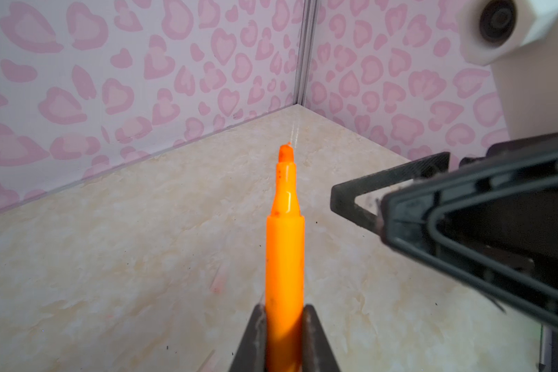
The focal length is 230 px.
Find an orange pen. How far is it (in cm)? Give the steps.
Location: (285, 222)
Opposite edges: (266, 268), (303, 269)
Size in the image = √((303 - 266)² + (269 - 268)²) = 37 px
Physical size ≈ 1.4 cm
Depth = focal length × physical size / size in the image = 230 × 1.4 / 37 = 8.7 cm
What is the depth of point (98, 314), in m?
0.296
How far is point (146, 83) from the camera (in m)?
0.493
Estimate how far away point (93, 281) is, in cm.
32.3
